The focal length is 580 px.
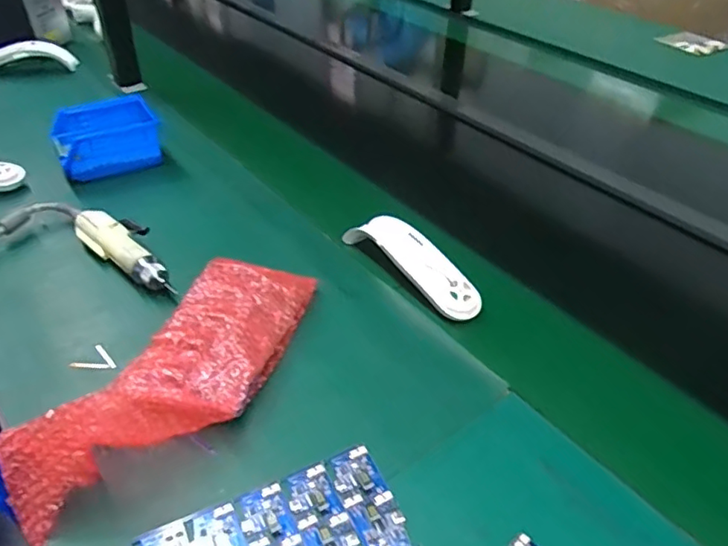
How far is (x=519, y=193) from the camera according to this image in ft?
7.553

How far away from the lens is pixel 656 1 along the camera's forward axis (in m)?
2.209

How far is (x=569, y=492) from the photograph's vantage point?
1.526ft

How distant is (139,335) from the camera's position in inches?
23.96

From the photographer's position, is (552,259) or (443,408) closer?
(443,408)

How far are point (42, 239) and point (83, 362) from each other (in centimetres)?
23.6

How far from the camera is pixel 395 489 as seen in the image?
0.466m

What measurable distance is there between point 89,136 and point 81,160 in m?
0.038

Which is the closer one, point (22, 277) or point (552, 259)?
point (22, 277)

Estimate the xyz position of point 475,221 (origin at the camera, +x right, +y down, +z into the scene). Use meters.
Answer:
(0.496, -0.231, 2.576)

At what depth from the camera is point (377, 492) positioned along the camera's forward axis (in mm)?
457

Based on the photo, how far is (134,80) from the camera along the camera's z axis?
3.559 feet

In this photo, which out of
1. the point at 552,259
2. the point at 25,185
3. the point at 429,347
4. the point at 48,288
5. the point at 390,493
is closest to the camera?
the point at 390,493

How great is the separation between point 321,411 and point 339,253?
0.826 ft

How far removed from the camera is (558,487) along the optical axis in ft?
1.534

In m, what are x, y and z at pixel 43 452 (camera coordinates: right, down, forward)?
(-0.243, 0.136, 0.437)

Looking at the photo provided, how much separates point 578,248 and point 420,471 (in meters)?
1.818

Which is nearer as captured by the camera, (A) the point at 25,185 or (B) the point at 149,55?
(A) the point at 25,185

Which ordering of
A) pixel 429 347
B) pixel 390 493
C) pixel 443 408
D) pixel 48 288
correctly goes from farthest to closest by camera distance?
1. pixel 48 288
2. pixel 429 347
3. pixel 443 408
4. pixel 390 493

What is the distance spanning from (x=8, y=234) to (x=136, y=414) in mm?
386

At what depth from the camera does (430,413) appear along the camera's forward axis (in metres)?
0.524

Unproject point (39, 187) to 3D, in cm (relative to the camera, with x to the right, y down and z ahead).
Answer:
(-46.4, -12.2, 82.4)

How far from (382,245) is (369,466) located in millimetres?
272
